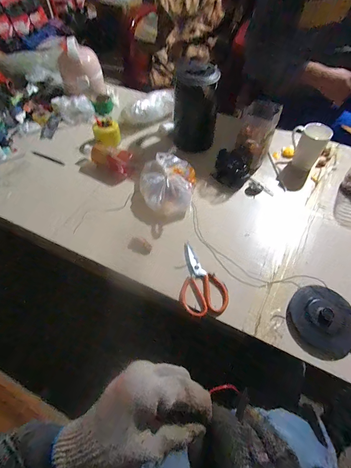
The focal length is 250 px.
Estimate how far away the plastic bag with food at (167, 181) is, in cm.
74.2
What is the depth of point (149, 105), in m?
0.912
